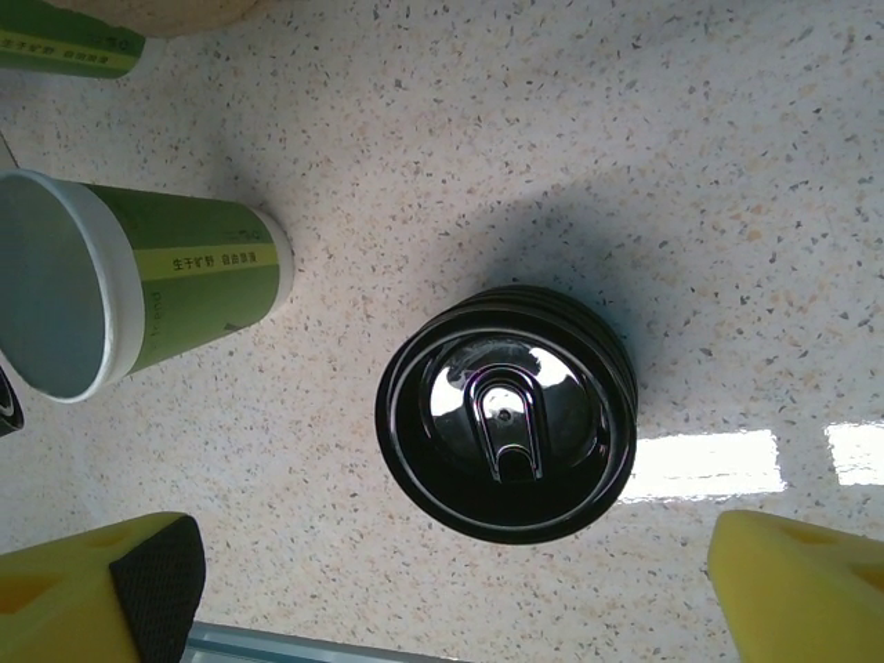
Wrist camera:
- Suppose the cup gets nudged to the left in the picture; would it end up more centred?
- No
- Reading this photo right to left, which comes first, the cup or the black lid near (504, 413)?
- The black lid
